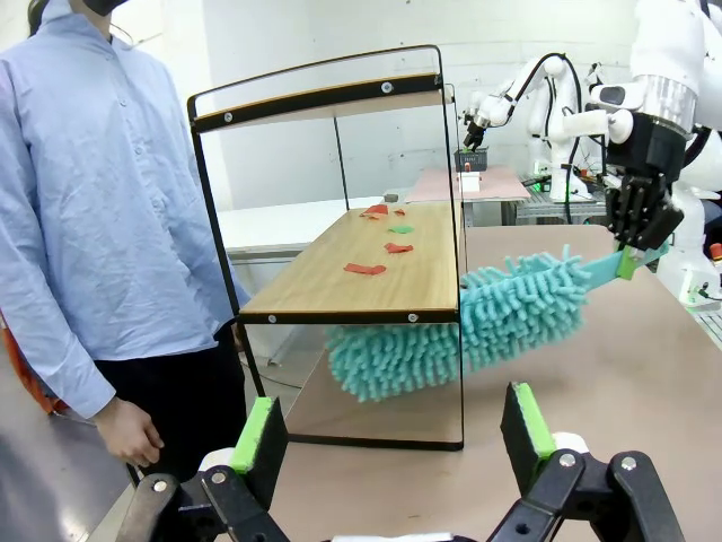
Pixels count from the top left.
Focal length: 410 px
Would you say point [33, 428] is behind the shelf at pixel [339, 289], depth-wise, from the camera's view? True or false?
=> True
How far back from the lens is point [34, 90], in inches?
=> That's 15.1 inches.
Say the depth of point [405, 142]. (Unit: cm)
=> I'd estimate 338.5 centimeters.
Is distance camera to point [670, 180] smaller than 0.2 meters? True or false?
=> False
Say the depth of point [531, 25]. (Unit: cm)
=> I'd say 274.2 centimeters.
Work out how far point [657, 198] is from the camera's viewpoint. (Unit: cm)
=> The camera is 34.3 centimeters from point [657, 198].
